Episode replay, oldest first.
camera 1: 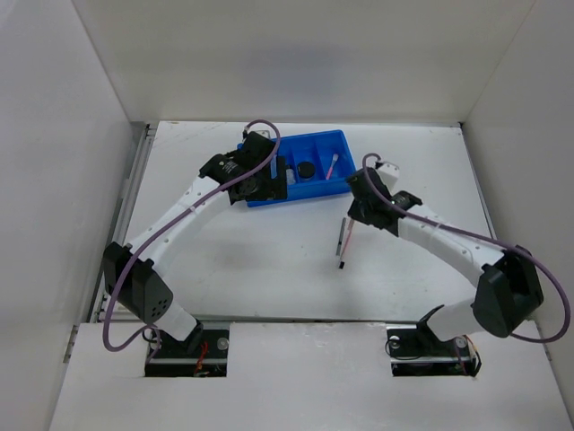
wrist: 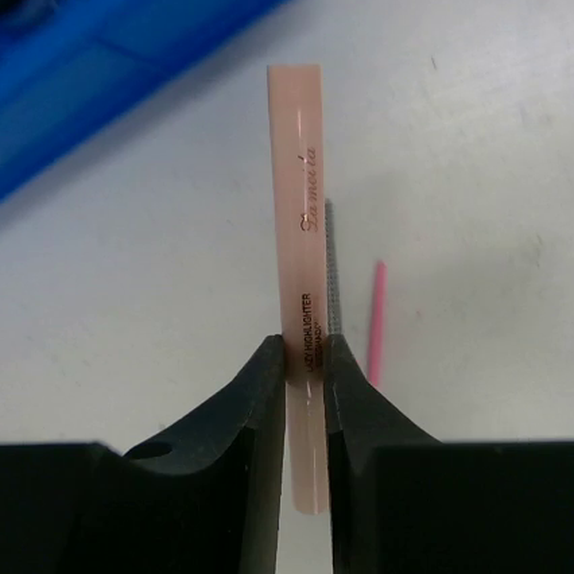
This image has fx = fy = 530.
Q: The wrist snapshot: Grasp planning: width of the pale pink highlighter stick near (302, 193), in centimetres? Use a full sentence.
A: The real-world width of the pale pink highlighter stick near (302, 193) is close to 1.2cm.
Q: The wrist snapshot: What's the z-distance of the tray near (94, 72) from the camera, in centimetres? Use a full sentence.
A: Seen from the camera, the tray near (94, 72) lies at a depth of 22.5cm.
